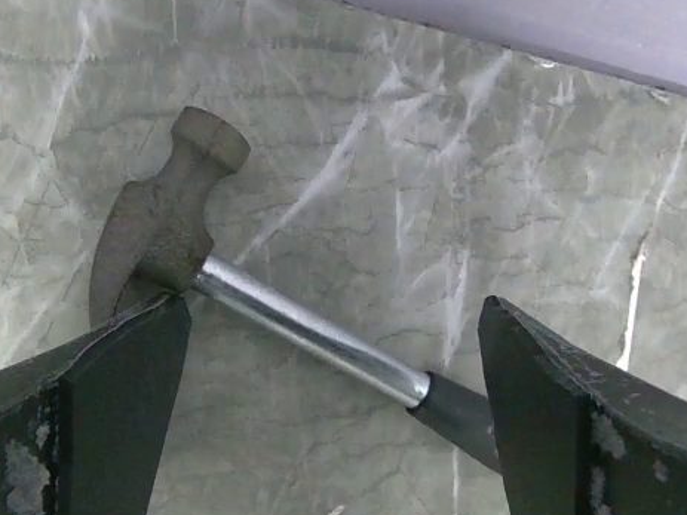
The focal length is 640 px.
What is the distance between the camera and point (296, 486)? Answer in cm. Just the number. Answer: 16.4
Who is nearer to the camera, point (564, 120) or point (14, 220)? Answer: point (14, 220)
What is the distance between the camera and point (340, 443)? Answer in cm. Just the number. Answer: 16.7
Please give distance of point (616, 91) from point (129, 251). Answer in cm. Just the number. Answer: 14.3
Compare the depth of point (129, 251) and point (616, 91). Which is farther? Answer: point (616, 91)
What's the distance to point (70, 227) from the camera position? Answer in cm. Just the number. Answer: 14.6
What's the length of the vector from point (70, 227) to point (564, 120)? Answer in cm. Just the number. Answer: 13.4
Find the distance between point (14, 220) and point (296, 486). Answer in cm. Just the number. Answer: 9.3
